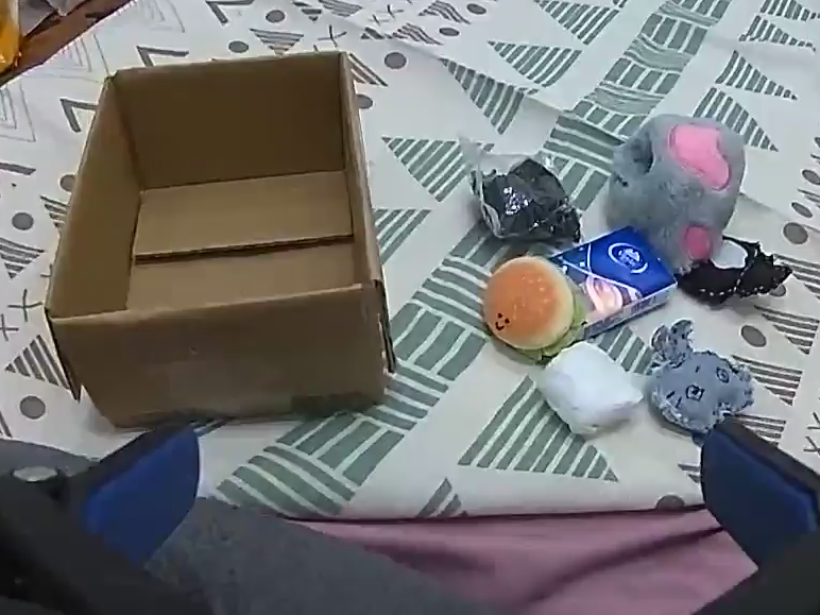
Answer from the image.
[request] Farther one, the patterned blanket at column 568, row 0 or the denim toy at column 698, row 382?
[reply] the patterned blanket
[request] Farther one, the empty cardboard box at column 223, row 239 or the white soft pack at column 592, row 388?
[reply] the empty cardboard box
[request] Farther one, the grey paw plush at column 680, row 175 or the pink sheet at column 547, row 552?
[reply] the grey paw plush
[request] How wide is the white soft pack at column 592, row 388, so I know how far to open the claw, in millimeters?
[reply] 48 millimeters
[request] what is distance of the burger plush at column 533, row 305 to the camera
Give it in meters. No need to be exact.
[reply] 0.42 meters
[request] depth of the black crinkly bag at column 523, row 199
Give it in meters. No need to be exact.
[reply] 0.47 meters
